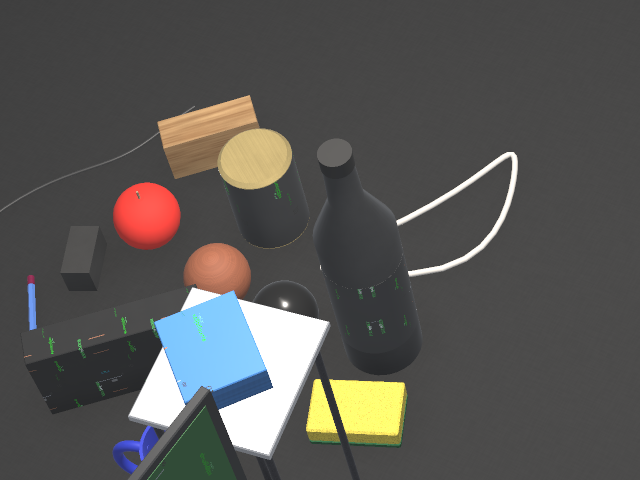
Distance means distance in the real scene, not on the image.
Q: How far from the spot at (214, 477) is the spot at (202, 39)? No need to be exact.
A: roughly 3 feet
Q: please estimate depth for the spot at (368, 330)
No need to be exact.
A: roughly 6 feet
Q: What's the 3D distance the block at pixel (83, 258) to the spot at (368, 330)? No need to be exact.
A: roughly 1 foot
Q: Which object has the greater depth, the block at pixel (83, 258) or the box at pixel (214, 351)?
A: the block
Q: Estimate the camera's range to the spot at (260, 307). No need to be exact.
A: roughly 5 feet
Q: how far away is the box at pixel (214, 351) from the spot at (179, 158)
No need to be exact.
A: roughly 2 feet
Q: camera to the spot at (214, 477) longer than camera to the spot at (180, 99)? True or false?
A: false
